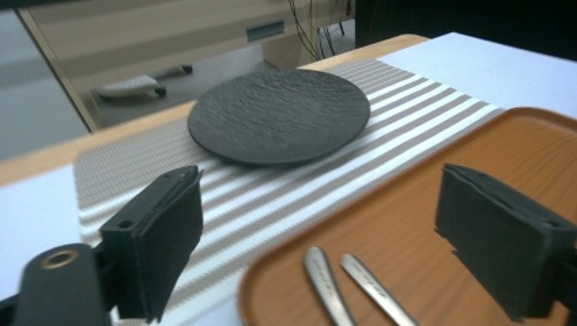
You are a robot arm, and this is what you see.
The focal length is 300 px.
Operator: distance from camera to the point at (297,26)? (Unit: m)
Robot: 1.541
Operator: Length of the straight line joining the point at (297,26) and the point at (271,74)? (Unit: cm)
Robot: 126.6
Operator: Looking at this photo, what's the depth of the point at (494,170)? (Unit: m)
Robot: 0.270
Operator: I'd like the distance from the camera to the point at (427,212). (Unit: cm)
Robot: 23.9
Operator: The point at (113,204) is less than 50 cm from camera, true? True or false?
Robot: True.
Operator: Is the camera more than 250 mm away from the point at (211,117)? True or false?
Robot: True.
